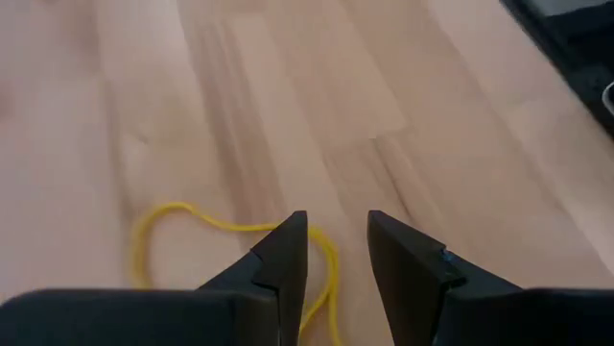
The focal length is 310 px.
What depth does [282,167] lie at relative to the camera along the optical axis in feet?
0.481

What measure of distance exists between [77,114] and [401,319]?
0.177 meters

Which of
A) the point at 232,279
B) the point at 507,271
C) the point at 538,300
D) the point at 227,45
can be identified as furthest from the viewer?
the point at 227,45

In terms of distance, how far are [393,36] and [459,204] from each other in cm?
10.3

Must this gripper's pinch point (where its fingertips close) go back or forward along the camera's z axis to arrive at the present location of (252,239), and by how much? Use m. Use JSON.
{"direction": "forward", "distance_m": 0.024}

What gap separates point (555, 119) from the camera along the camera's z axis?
15.7 cm

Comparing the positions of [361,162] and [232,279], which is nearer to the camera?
[232,279]

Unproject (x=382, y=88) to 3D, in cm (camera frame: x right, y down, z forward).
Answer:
(3.8, -4.6, 16.4)

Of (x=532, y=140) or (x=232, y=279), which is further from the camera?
(x=532, y=140)

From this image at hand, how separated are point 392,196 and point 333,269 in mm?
42

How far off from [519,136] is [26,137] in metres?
0.245

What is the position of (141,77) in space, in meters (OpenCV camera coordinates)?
(-0.091, -0.053, 0.167)

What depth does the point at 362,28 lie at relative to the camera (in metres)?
0.181

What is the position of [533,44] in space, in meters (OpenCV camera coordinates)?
(0.129, -0.075, 0.177)

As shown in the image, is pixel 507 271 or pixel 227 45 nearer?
pixel 507 271

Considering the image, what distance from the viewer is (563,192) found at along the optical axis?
0.142 m

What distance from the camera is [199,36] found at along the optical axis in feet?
0.585

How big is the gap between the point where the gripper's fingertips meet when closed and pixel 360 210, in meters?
0.032

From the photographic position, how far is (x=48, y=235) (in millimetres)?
134

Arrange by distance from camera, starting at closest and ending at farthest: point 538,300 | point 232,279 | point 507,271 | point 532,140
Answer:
point 538,300 < point 232,279 < point 507,271 < point 532,140

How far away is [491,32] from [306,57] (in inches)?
4.33

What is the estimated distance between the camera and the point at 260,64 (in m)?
0.170

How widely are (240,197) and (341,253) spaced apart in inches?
2.01

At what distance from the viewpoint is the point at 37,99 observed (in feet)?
0.531

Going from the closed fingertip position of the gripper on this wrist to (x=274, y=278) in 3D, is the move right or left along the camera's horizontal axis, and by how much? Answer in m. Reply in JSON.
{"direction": "left", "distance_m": 0.017}

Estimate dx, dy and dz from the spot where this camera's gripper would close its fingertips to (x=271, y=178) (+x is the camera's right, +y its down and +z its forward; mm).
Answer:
(-28, -18, 35)

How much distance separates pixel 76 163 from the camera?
14.7 centimetres
